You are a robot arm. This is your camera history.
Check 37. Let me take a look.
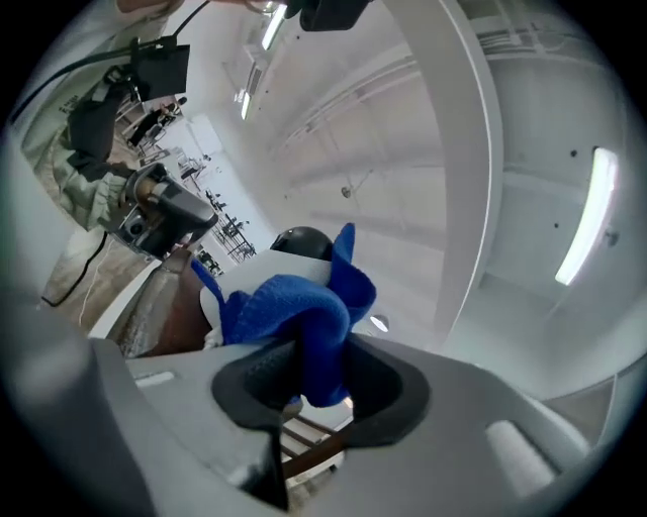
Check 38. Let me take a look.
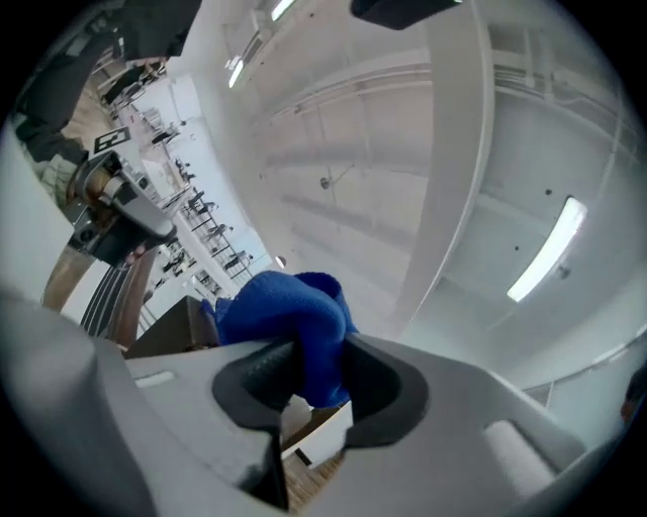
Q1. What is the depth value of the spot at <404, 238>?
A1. 2.68 m

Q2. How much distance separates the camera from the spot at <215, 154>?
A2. 5.19 m

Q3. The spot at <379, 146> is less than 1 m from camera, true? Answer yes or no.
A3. No

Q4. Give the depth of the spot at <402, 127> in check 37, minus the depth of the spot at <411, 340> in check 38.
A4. -0.55 m

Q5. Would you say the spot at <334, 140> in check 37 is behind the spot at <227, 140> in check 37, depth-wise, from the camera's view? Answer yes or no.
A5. No

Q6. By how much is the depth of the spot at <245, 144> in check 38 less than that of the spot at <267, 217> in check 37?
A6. 2.94 m

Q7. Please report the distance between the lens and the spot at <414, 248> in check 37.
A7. 2.90 m

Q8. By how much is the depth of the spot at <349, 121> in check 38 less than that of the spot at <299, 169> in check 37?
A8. 2.18 m

